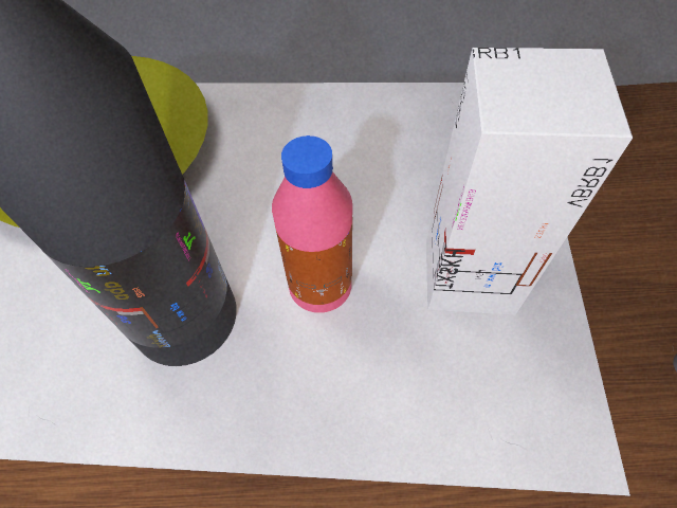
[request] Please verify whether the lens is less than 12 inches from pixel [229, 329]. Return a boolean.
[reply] false
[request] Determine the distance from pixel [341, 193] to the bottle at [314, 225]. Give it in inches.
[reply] 1.1
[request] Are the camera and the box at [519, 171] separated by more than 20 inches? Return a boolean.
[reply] false
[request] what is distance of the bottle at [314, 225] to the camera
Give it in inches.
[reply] 12.3
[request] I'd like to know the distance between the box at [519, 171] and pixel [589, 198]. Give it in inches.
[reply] 1.8
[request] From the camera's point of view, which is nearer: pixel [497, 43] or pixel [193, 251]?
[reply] pixel [193, 251]
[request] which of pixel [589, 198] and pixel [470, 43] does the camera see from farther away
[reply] pixel [470, 43]
